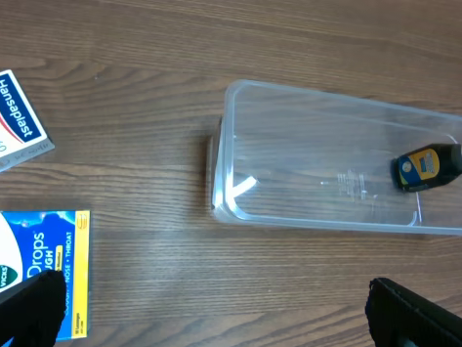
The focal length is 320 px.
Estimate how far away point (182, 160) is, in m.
0.36
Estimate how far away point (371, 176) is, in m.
0.42
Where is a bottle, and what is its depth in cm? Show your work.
Location: (432, 165)
Edge pixels: (440, 144), (452, 180)
Size in pixels = sqrt((452 - 440)^2 + (180 - 144)^2) = 38 px
Actual size: about 4.4 cm
Depth = focal length * actual size / size in pixels = 320 * 4.4 / 38 = 37.1 cm
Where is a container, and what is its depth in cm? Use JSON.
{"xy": [306, 146], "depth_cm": 41.2}
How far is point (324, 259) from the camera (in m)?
0.38
